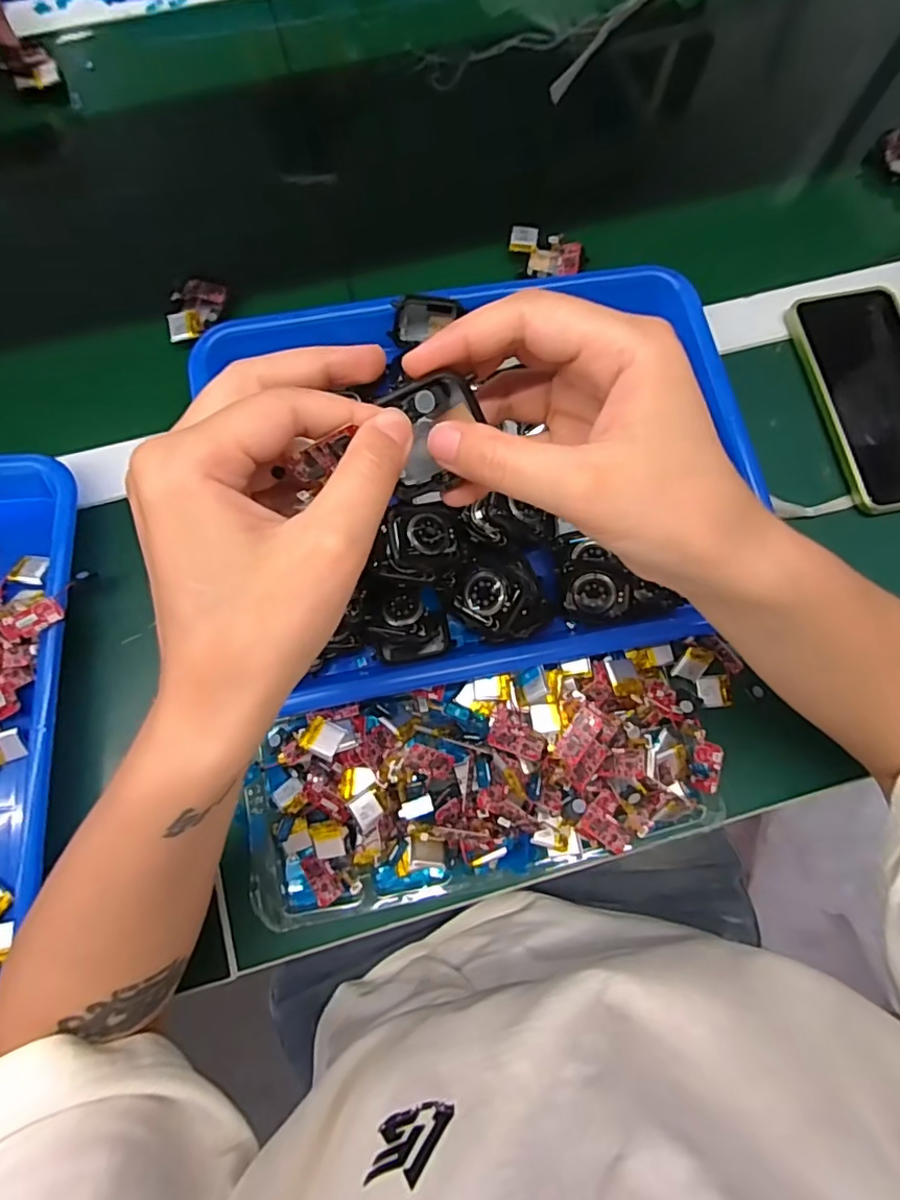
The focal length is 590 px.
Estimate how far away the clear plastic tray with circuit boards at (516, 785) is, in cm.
32.3
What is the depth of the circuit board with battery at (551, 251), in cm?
42.6
